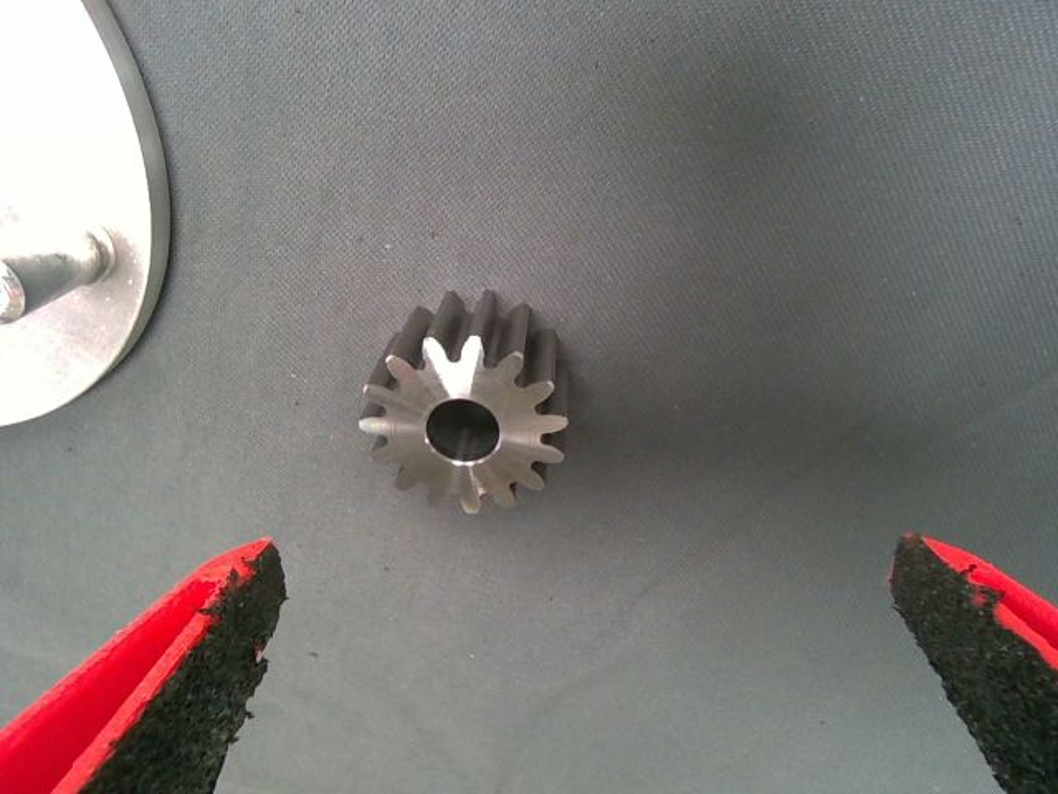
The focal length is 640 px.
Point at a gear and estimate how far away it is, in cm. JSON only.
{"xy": [471, 422], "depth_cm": 13.6}
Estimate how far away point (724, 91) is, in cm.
11.8
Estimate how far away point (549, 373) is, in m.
0.126
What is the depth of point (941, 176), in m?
0.124
